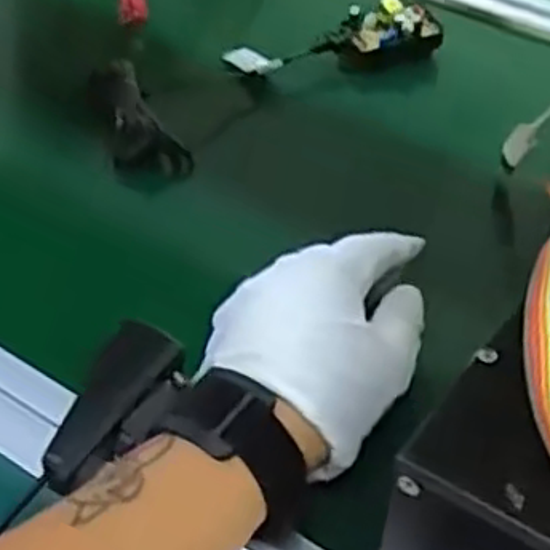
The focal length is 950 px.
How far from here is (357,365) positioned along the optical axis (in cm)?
35.7

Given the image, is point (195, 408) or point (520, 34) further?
point (520, 34)

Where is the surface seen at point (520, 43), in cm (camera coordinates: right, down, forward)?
(16.1, -15.1, 62.6)

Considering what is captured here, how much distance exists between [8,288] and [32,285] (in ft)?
0.122

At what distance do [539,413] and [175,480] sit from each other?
124 millimetres

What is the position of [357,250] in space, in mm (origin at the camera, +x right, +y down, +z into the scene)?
(33, -10, 386)

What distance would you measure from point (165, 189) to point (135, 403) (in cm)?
18.8

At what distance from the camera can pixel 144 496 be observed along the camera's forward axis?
12.20 inches

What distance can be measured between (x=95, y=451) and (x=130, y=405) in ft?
0.070

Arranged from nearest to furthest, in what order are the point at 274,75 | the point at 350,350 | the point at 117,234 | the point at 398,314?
the point at 350,350 → the point at 398,314 → the point at 274,75 → the point at 117,234

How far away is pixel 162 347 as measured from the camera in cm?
36.7

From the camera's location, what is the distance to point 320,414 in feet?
1.119

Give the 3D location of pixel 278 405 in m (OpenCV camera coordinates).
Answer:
(0.001, 0.047, 0.339)

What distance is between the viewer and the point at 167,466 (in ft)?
1.039

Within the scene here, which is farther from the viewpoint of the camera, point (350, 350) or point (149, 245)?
point (149, 245)

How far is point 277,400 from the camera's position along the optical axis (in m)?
0.340

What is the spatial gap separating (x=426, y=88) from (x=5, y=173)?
858 millimetres

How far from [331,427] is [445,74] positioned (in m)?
0.346

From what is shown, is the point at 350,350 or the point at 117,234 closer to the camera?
the point at 350,350

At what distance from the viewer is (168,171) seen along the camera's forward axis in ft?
1.765

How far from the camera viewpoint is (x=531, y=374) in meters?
0.264

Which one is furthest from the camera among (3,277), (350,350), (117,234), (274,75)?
(3,277)

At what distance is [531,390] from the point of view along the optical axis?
0.858 ft
